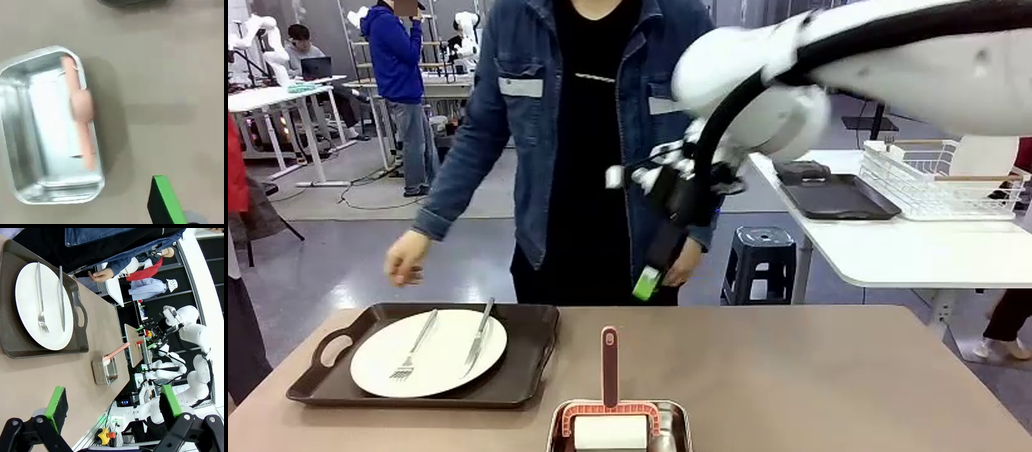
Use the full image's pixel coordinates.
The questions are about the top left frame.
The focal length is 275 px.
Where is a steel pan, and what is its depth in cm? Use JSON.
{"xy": [48, 126], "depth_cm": 39.0}
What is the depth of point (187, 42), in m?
0.318
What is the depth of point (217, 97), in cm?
30.8
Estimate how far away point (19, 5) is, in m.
0.401
